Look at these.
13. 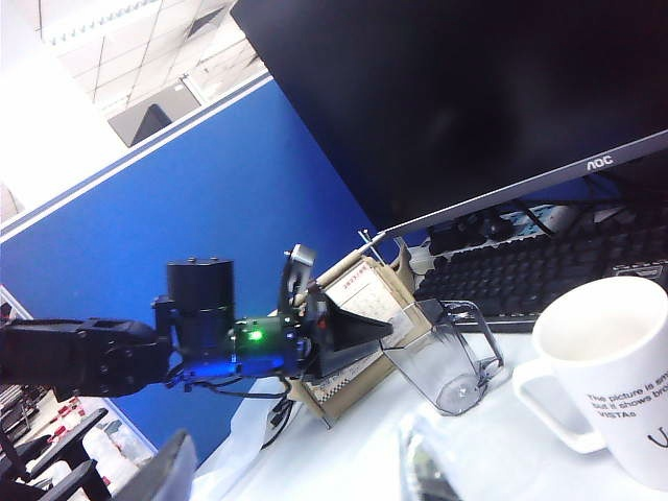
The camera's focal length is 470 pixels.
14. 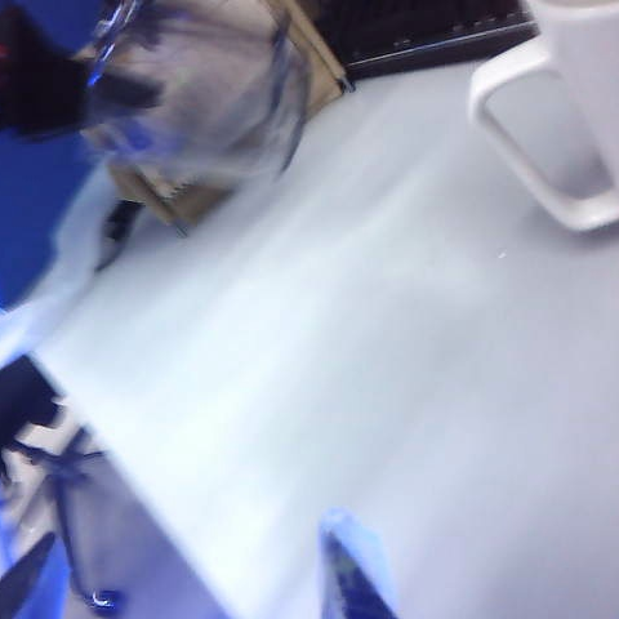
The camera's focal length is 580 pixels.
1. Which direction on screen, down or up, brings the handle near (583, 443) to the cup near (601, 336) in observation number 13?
Up.
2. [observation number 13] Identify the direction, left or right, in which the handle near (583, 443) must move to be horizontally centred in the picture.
Left.
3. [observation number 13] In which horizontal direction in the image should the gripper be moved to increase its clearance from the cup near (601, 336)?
Left.
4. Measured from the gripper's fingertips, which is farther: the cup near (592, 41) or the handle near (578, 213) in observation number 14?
The handle.
